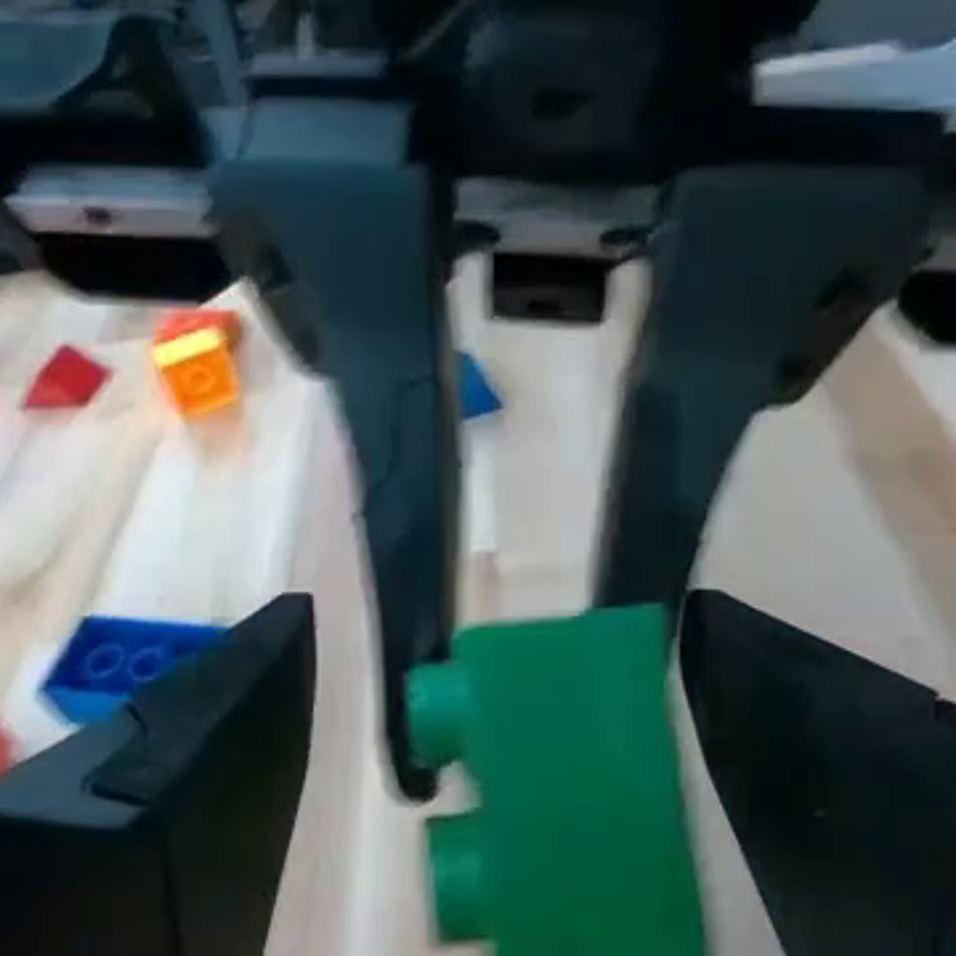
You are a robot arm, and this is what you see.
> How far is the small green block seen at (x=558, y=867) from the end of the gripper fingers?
0.039 meters
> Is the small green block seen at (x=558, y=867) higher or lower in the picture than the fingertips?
Lower
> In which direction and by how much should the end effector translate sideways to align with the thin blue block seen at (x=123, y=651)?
Left 0.107 meters
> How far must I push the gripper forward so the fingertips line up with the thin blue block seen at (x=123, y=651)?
0.150 meters
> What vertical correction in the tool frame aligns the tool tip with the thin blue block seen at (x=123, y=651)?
Down 0.092 meters
